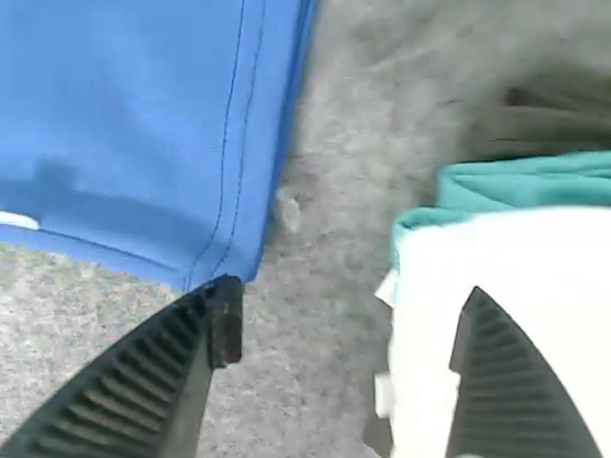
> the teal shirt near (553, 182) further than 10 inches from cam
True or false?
false
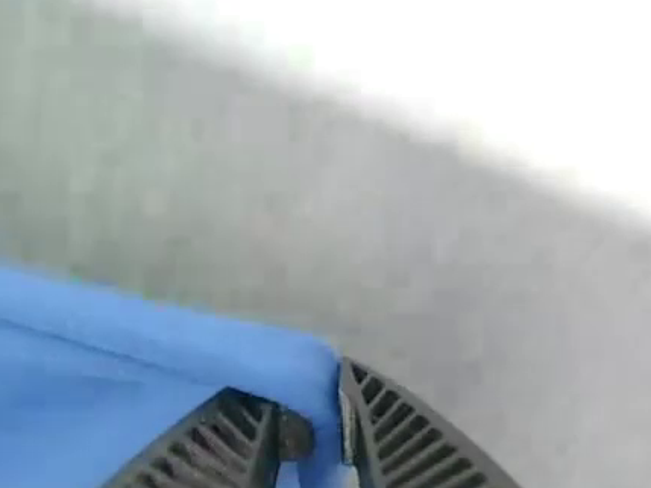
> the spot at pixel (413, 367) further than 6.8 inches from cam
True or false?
true
